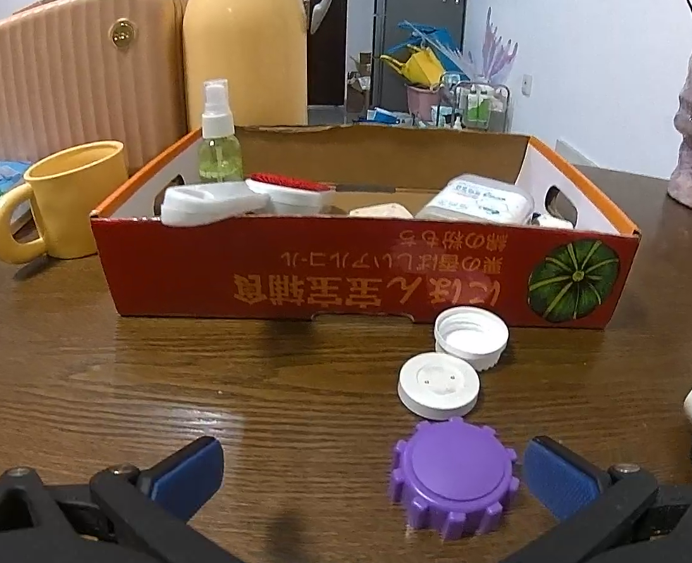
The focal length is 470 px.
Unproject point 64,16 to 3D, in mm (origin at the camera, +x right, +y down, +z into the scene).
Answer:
(-305, -291, 384)

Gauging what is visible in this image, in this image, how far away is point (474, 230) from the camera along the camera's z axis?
239mm

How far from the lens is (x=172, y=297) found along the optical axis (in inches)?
10.74

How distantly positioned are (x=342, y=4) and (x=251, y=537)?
4.540 metres

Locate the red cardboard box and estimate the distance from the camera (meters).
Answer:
[365,276], 0.259 meters

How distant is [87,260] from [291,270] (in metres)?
0.210

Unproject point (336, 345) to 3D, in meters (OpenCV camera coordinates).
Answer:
(-0.005, 0.036, 0.263)

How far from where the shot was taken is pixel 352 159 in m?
0.450

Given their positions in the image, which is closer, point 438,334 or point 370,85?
point 438,334

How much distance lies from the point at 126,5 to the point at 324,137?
0.261 m

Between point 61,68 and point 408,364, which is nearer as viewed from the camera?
point 408,364

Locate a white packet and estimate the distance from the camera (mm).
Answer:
[477,197], 293 mm

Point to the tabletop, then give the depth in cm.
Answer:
[60, 382], 23.2 cm

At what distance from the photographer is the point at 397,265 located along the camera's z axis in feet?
0.832

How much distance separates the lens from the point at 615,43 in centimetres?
103.0

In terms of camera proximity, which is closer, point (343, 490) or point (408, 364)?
point (343, 490)

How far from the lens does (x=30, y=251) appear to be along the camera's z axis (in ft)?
1.110

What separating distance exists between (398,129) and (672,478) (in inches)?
14.48

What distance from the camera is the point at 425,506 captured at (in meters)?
0.158

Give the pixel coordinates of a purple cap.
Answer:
[452, 486]

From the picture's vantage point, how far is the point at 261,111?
0.475 meters
